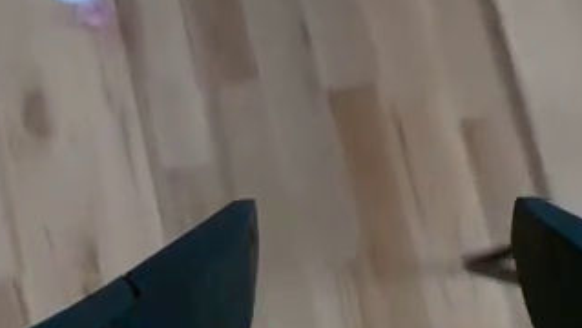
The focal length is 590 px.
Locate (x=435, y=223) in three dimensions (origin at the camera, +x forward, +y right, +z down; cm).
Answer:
(43.5, 10.7, 4.3)

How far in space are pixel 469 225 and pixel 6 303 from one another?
32.1cm

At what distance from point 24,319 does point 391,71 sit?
11.86 inches

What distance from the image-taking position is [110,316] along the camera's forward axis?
67mm

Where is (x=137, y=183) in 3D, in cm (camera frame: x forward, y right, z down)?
(41.3, -10.3, 1.2)

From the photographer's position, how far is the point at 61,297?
0.403 metres

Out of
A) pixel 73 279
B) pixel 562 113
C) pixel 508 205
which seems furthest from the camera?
pixel 508 205

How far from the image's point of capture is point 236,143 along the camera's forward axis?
0.423 m

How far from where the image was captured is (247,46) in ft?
1.408

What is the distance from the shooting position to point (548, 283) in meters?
0.089

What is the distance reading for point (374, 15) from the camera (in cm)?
44.2

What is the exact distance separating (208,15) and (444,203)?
222 millimetres

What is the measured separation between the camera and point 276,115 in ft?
1.403

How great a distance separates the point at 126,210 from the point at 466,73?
0.268 metres

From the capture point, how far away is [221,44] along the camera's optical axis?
42.7 centimetres

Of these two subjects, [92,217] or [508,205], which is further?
[508,205]

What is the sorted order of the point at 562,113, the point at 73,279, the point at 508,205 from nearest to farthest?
the point at 562,113
the point at 73,279
the point at 508,205

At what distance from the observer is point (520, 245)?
10.1 centimetres

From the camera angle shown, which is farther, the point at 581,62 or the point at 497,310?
the point at 497,310

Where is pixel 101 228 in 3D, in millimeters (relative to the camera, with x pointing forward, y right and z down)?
(408, -125, 42)

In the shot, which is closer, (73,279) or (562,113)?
(562,113)

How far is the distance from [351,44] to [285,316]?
0.662 ft

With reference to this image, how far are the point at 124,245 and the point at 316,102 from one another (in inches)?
6.47
